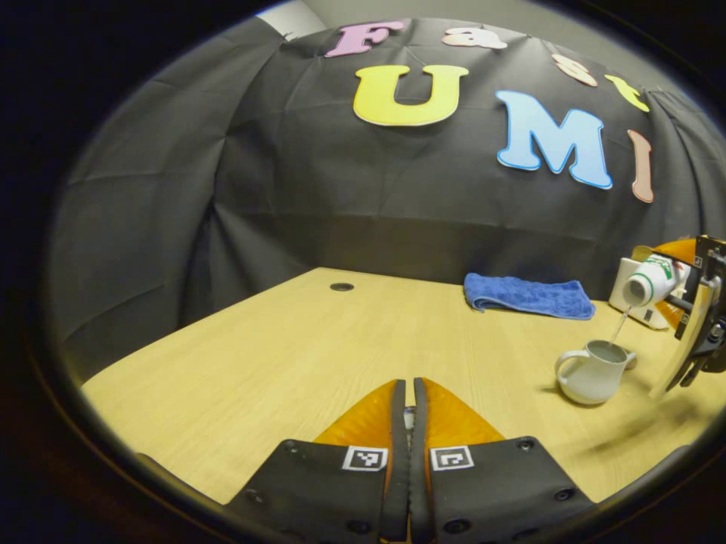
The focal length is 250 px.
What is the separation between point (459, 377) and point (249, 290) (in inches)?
29.05

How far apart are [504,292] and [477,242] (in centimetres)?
18.0

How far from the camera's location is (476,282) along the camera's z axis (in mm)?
564

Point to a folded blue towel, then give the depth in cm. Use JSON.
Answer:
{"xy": [529, 296], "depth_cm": 46.4}

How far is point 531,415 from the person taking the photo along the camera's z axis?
0.166 m

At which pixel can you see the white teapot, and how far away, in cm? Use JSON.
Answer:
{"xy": [590, 372], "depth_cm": 15.0}

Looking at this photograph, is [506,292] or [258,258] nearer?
[506,292]

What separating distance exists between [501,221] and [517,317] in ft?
0.963

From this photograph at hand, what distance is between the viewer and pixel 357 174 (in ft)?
2.015

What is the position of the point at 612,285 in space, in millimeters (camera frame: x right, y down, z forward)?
(751, 46, 433)

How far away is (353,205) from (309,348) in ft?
1.525

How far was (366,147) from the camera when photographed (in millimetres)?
587

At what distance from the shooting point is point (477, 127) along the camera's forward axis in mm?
499

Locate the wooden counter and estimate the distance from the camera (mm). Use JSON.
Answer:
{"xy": [314, 355], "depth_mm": 305}

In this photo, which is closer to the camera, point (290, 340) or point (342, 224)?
point (290, 340)

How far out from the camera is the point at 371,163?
0.598 meters

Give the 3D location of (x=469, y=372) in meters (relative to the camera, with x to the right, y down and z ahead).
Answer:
(0.131, 0.148, 0.260)

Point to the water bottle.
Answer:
[648, 281]

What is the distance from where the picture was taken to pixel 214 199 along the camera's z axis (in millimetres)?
735

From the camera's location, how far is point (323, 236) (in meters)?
0.704

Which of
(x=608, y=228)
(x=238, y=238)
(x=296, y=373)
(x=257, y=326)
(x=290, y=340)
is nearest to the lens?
(x=296, y=373)
